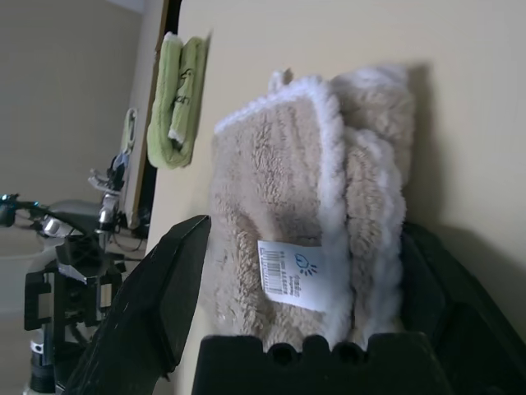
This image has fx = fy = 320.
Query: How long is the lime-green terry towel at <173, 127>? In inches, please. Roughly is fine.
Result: About 6 inches.
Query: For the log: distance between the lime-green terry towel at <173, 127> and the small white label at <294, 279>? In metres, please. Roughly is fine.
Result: About 0.33 metres.
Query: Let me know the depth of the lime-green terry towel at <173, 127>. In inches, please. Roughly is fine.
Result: About 16 inches.
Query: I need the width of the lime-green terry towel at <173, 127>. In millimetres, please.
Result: About 59 millimetres.
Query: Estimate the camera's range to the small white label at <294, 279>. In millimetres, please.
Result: About 131 millimetres.
